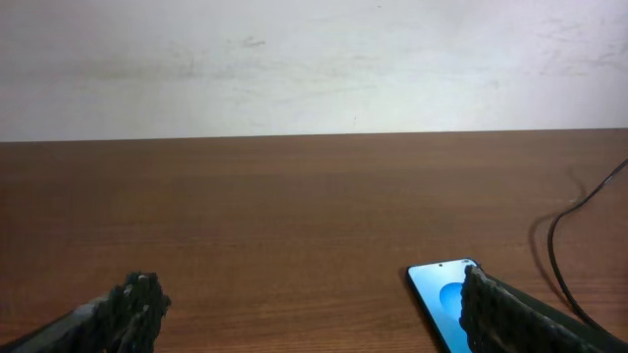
Where is the phone at pixel 443,292 left-right relative to the gripper fingers, and how far in metres? Round it.

Around 0.12 m to the right.

Question for the scene: gripper goes 0.07 m ahead in its facing direction — is the phone at pixel 443,292 still beyond it?

Yes

How big a vertical shift, in the gripper's own frame, aims the gripper at the phone at pixel 443,292 in metres? Round it.

Should be 0.15 m down.

